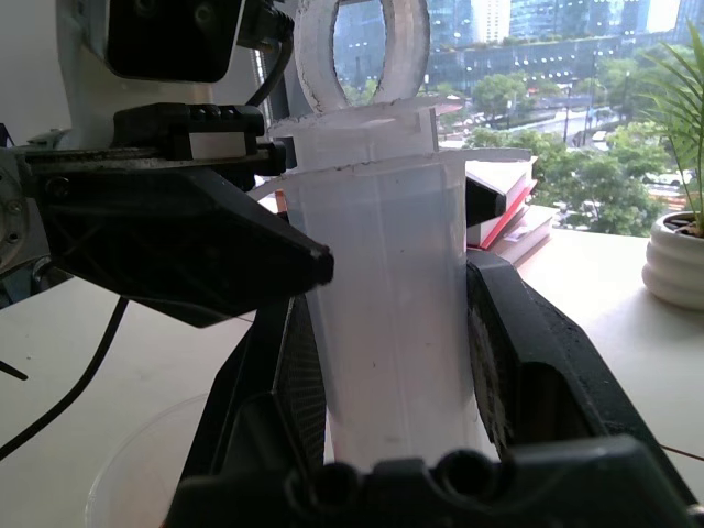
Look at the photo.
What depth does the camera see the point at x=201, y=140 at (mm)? The point at x=201, y=140 sits about 116 millimeters away.
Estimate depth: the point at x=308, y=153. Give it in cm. About 8.0 centimeters from the camera.
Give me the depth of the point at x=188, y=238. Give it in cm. It's roughly 6.8 centimeters from the lens.
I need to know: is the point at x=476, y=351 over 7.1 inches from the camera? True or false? False
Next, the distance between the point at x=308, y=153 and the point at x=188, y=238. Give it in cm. It's about 2.7 centimeters.
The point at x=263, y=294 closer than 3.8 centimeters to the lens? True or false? False
